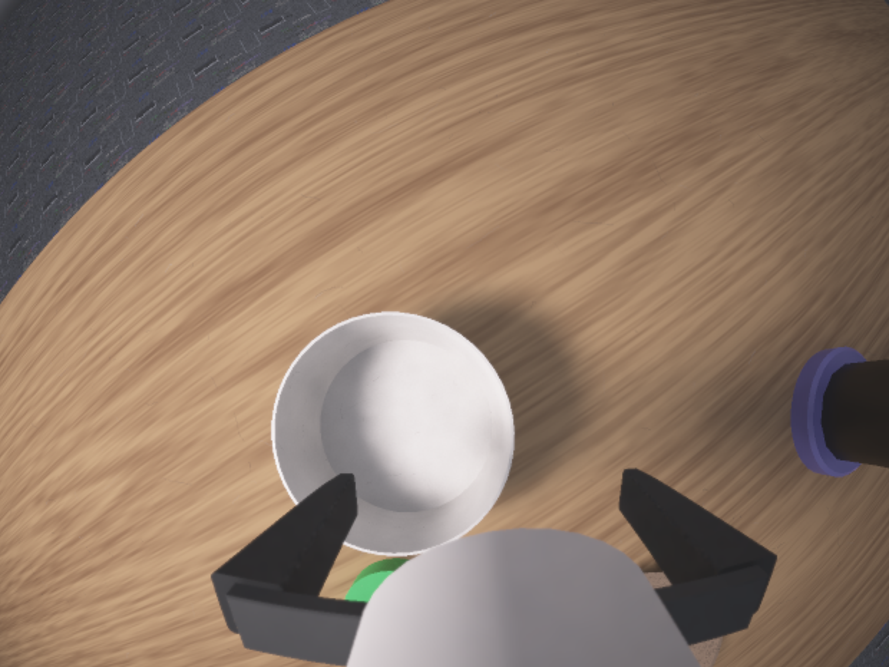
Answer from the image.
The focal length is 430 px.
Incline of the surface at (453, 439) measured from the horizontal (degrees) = 0
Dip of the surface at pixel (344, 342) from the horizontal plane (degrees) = 85
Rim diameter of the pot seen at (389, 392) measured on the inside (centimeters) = 10.2
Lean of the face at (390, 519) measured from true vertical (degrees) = 8
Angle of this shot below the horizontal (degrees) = 82
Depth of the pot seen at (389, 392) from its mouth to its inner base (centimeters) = 5.1
